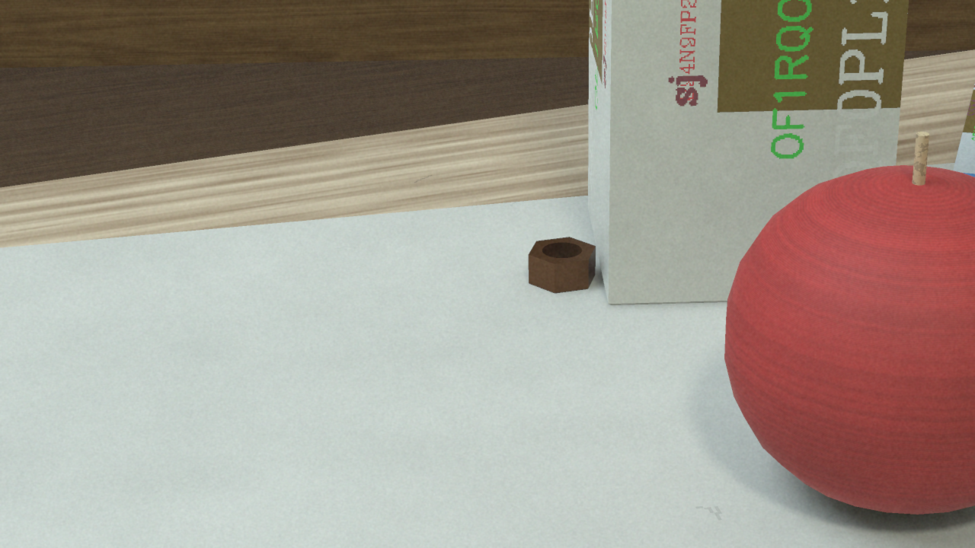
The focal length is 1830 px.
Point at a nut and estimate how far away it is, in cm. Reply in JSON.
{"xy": [561, 265], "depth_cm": 47.1}
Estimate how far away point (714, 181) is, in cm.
45.3
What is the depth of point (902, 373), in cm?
33.6
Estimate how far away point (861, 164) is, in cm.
45.2
